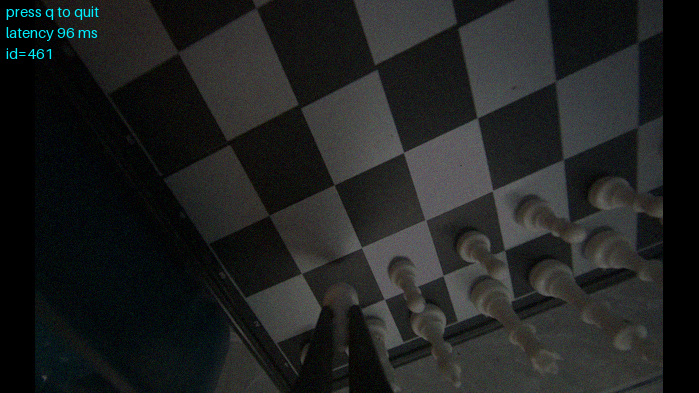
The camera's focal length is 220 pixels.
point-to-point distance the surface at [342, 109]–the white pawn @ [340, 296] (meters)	0.08
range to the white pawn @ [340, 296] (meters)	0.10
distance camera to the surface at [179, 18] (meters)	0.08
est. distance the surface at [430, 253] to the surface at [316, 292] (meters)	0.07
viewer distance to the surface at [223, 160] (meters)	0.10
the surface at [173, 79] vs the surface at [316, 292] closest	surface at [173, 79]
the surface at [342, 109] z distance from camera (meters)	0.10
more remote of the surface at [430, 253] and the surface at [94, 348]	surface at [430, 253]
